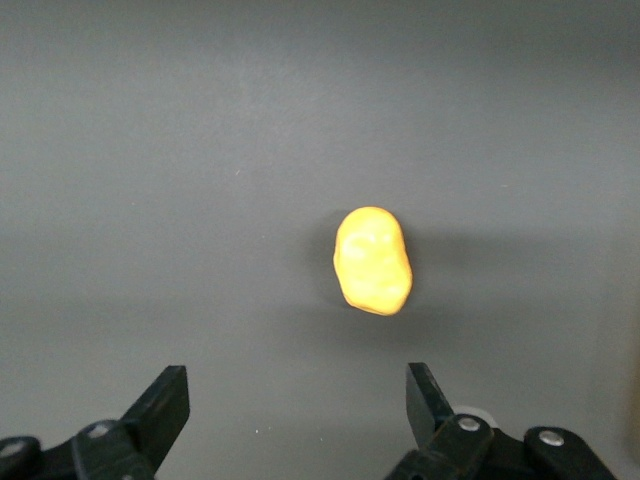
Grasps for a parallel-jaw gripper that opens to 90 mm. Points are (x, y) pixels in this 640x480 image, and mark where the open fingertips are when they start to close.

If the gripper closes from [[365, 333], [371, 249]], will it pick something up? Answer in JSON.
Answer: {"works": false, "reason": "finger_hits_object"}

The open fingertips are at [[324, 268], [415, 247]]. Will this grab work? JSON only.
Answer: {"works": true}

